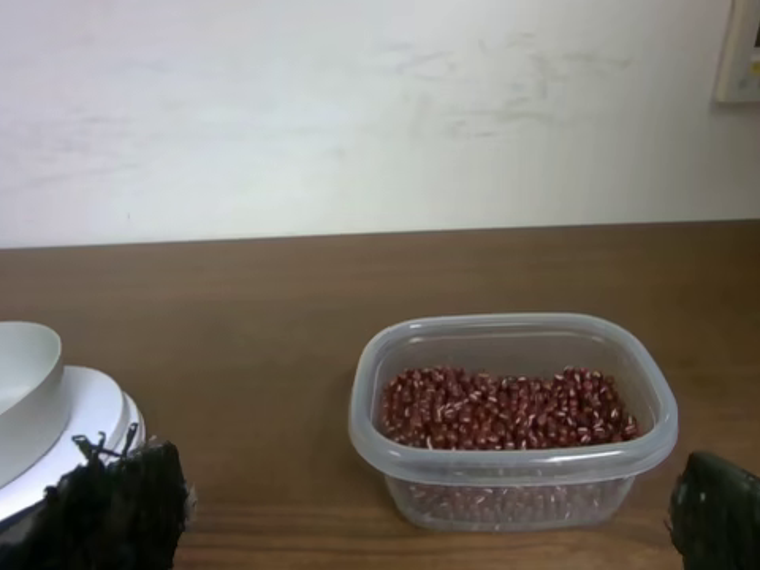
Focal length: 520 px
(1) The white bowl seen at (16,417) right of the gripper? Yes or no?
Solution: No
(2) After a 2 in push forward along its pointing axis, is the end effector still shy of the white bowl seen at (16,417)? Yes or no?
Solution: Yes
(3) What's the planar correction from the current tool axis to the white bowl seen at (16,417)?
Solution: 8.1 in left and 3.6 in down
